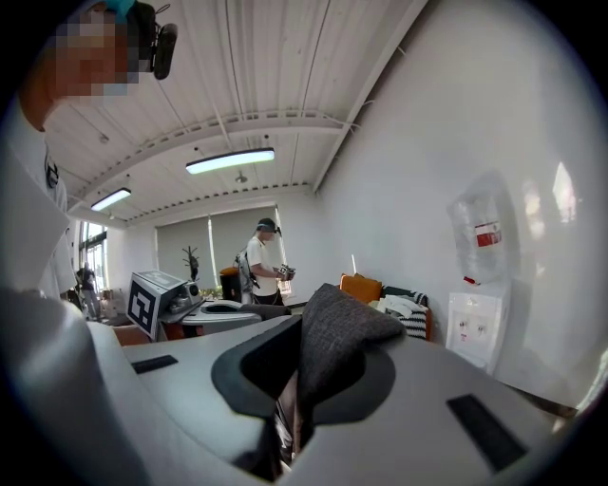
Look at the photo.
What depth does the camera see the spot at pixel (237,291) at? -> Roughly 2.62 meters.
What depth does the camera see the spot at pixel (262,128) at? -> Roughly 1.33 meters.
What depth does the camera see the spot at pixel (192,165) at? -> Roughly 1.33 meters.
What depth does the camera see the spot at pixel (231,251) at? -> Roughly 3.11 meters.
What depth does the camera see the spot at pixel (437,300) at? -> Roughly 0.88 meters.
